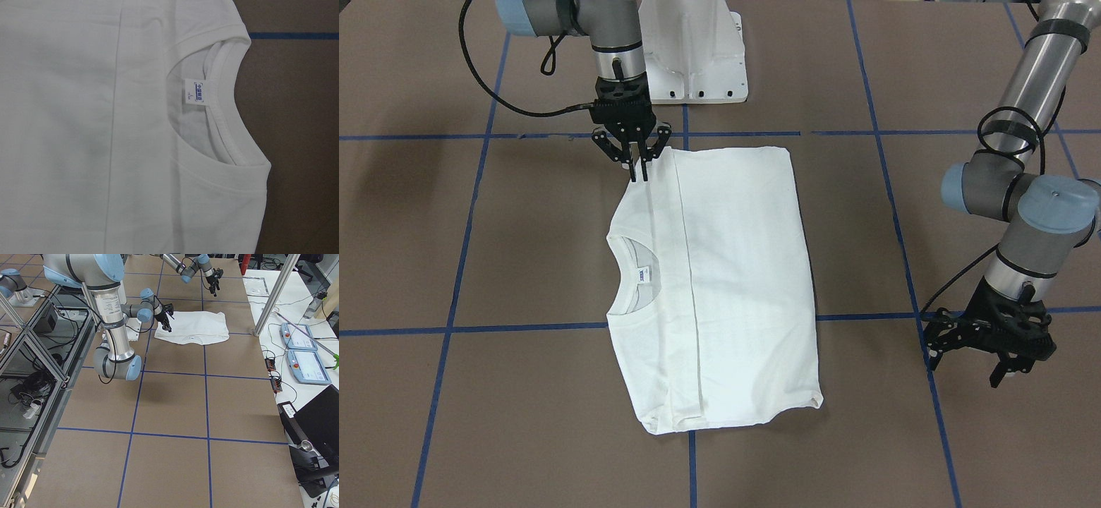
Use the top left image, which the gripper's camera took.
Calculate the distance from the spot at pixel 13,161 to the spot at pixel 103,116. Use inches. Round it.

Looks like 4 inches.

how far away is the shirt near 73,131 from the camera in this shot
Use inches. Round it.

About 10 inches.

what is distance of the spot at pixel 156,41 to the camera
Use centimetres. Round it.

Looks like 31 centimetres.

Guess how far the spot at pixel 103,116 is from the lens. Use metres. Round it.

It's about 0.27 metres away.

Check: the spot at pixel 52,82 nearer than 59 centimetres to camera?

Yes

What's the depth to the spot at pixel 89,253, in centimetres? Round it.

Estimated at 22 centimetres.

